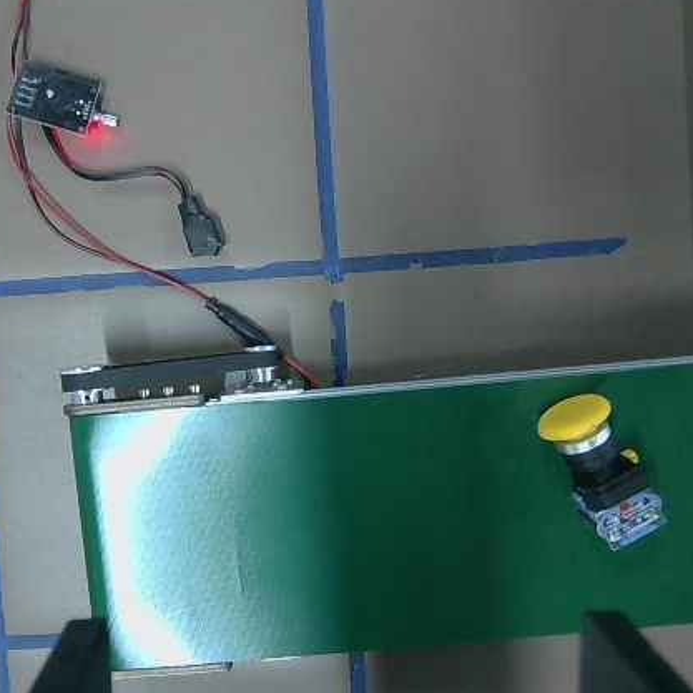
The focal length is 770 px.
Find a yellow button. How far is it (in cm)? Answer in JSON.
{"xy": [579, 417], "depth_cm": 41.6}
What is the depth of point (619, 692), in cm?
12.8
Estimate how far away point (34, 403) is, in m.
0.506
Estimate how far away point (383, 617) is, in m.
0.436
